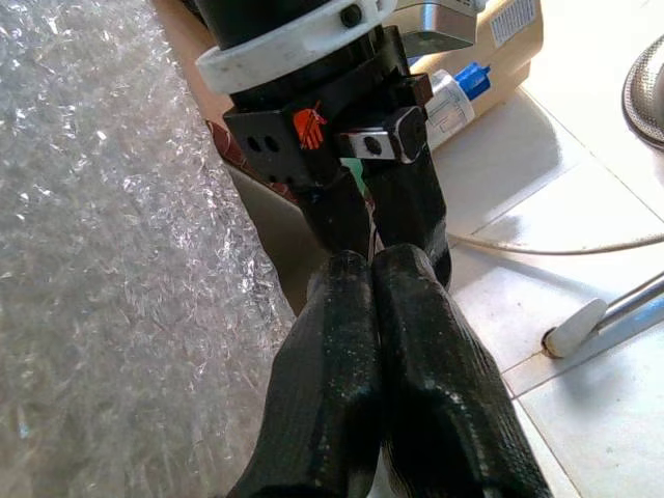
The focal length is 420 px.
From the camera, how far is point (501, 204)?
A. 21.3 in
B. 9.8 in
A.
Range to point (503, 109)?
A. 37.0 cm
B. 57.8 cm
B.
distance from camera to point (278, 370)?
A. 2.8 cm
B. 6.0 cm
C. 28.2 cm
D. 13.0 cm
B.
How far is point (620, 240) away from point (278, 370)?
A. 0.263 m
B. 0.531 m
B.
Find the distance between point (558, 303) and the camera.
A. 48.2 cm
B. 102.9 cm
A.
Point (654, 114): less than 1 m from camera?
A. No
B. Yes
B.
